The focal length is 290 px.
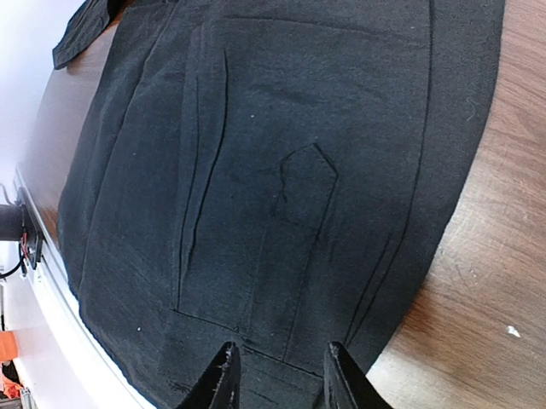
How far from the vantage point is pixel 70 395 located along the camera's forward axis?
11.19 inches

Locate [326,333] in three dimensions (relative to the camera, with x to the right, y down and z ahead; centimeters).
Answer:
(2.5, 6.6, 13.4)

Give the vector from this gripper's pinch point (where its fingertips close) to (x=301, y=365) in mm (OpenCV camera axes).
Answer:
(11, 32, 45)

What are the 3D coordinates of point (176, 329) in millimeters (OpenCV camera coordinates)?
(-70, 88, 179)

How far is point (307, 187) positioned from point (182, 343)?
135 mm

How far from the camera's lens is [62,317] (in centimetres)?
28.7

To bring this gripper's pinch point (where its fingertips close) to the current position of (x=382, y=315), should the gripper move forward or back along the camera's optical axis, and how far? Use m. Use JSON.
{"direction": "forward", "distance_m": 0.032}

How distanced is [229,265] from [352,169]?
0.087m

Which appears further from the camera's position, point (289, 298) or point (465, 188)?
point (289, 298)

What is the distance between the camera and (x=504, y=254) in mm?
103

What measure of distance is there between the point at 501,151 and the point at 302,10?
14.3 centimetres

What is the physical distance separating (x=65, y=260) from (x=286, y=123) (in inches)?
11.83

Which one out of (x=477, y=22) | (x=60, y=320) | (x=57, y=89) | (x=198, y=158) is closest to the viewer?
(x=477, y=22)

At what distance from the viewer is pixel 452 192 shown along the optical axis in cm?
11.5

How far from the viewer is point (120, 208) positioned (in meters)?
0.220

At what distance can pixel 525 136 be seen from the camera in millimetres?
101

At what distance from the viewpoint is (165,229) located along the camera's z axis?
0.191 m

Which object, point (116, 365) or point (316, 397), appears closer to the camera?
point (316, 397)

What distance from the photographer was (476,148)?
111mm

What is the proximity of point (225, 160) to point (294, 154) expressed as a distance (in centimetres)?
4.5

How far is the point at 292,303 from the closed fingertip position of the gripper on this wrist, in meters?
0.051

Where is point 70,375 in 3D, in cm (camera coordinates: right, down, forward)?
(-28.7, 24.0, 28.0)

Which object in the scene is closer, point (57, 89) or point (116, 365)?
point (116, 365)

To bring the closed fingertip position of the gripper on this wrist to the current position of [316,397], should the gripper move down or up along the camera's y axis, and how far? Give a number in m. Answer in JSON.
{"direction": "down", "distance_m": 0.051}

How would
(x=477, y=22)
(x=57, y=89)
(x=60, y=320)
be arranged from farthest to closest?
(x=57, y=89)
(x=60, y=320)
(x=477, y=22)

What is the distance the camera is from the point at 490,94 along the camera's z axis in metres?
0.107

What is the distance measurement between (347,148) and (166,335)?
0.173 meters
